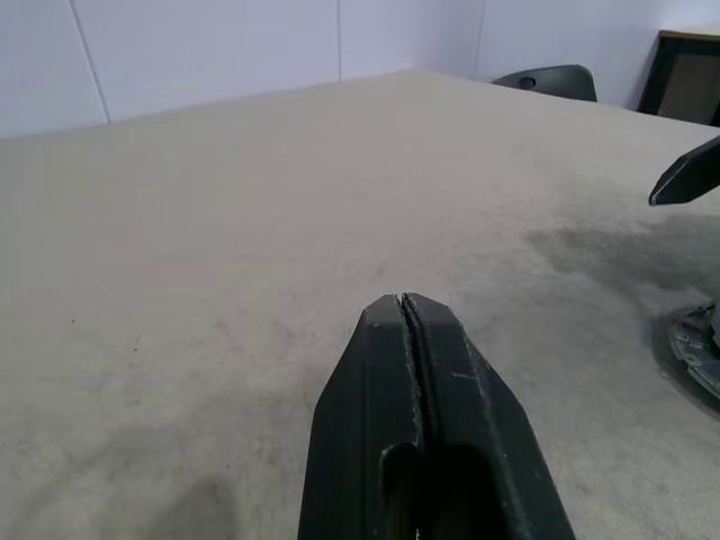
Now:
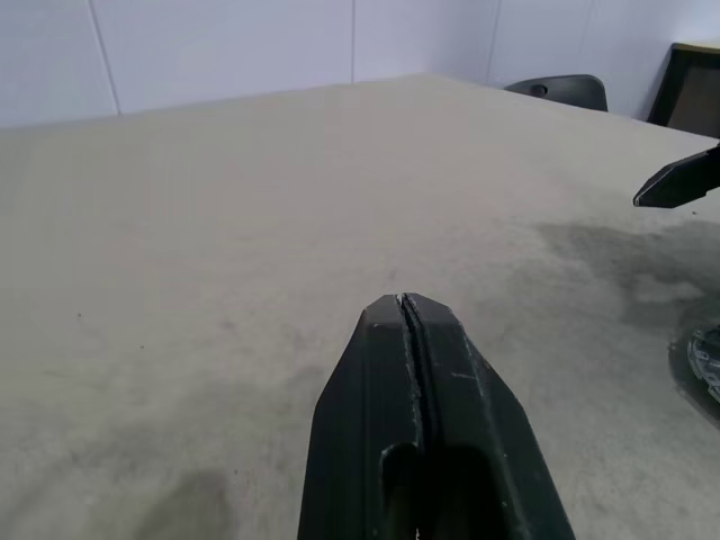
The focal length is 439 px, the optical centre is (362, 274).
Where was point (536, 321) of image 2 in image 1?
[521, 310]
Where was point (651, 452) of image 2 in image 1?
[633, 433]
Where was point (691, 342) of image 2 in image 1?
[671, 325]
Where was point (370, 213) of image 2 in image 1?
[358, 210]
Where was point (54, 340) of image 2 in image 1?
[48, 345]
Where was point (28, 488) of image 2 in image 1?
[26, 489]
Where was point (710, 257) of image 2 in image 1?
[694, 241]
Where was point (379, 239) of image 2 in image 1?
[367, 235]
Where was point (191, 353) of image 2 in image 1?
[183, 353]
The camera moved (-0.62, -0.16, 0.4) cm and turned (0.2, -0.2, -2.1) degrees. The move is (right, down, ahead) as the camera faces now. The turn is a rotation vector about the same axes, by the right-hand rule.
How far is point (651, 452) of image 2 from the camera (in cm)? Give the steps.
Match in image 1: (633, 433)
Lens distortion: small
With the camera's turn undone = (633, 433) rotated by (-0.2, 0.2, 2.1) degrees = (629, 445)
Disparity in x = 629 - 651 = -22 px
Pixels from centre = 629 - 362 = 267 px
Depth = (focal length * move right - pixels from centre * move ahead) / disparity = (439 * (-0.62) - 267 * 0.4) / (-22) = (-272.18 - 106.8) / (-22) = -378.98 / (-22) = 17.2 cm
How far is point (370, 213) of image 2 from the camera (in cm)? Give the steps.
Match in image 1: (358, 210)
Lens distortion: small
With the camera's turn undone = (358, 210) rotated by (-0.2, 0.2, 2.1) degrees = (362, 211)
Disparity in x = 362 - 370 = -8 px, too small to triangulate
Depth: about 35.3 cm
